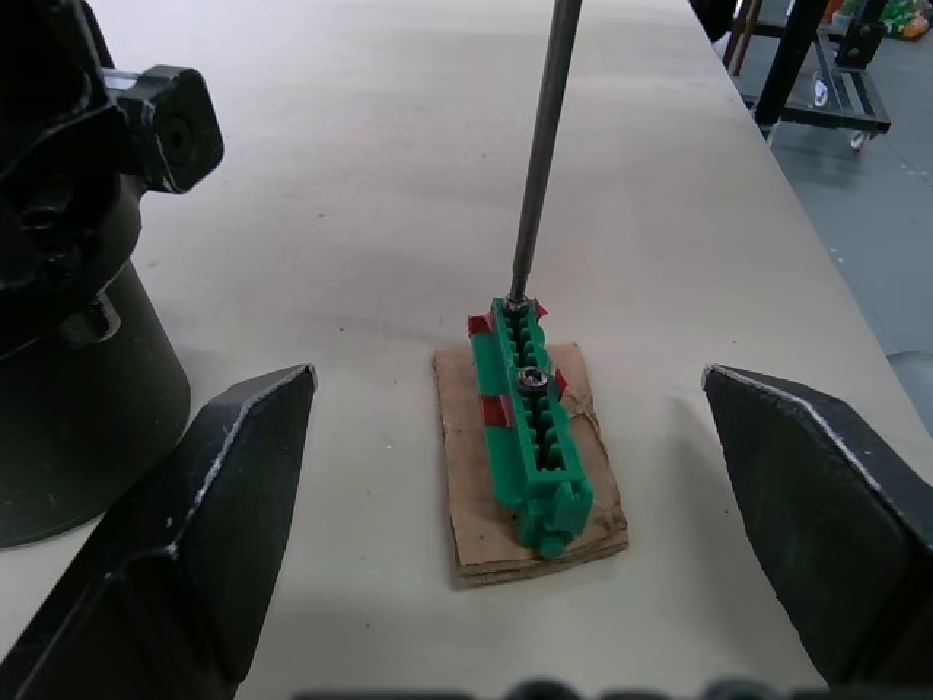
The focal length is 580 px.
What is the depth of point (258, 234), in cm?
14.7
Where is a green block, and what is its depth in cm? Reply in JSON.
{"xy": [540, 477], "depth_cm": 8.6}
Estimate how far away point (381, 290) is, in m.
0.133
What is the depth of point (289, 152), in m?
0.180
